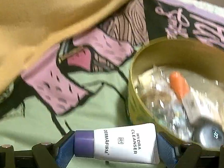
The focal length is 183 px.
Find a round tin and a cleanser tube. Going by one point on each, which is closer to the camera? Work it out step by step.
Round tin: at (180, 44), depth ≈ 40.5 cm
Cleanser tube: at (119, 143), depth ≈ 13.1 cm
Depths: 13.1 < 40.5
Closer: cleanser tube
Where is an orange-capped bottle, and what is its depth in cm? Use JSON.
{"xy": [178, 84], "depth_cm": 35.6}
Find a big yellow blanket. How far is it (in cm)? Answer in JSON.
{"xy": [9, 10], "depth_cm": 30.3}
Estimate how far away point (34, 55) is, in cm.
38.4
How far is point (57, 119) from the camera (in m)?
0.308
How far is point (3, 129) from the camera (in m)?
0.257
